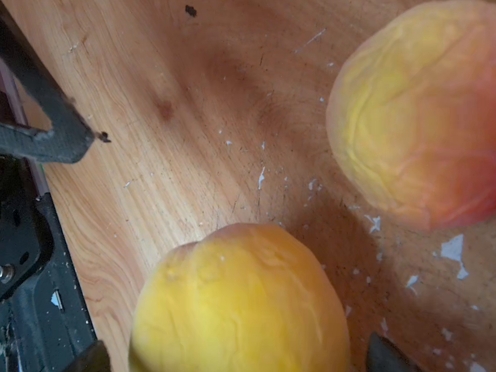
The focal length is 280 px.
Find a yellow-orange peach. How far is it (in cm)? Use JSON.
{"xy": [237, 330], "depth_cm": 7.8}
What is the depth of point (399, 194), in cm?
9.3
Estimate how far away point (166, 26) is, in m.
0.223
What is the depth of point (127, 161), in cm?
20.7
